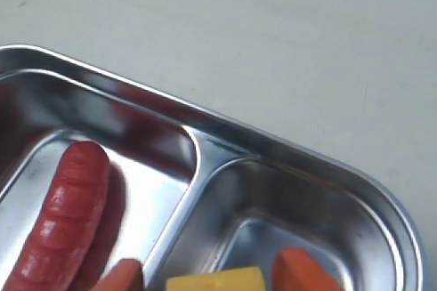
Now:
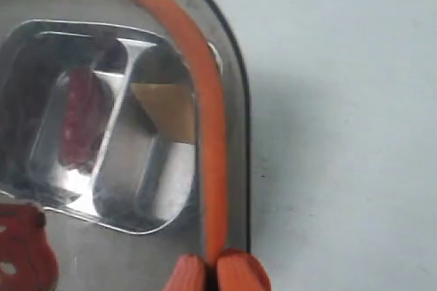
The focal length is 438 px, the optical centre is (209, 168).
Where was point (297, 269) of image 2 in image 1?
out of view
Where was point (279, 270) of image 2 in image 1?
out of view
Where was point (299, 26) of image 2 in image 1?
out of view
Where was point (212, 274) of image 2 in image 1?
on the gripper
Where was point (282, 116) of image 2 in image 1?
out of view
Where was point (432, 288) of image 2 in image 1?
out of view
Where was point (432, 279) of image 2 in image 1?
out of view
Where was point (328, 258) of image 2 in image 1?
out of view
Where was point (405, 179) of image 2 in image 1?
out of view
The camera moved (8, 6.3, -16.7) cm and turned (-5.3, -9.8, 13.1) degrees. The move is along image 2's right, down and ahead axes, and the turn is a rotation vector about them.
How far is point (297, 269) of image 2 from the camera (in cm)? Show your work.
Match in image 1: out of view, so can't triangulate
Depth by eye ≈ 30.6 cm
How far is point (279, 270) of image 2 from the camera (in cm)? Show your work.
Match in image 1: out of view, so can't triangulate
Depth by eye ≈ 31.1 cm
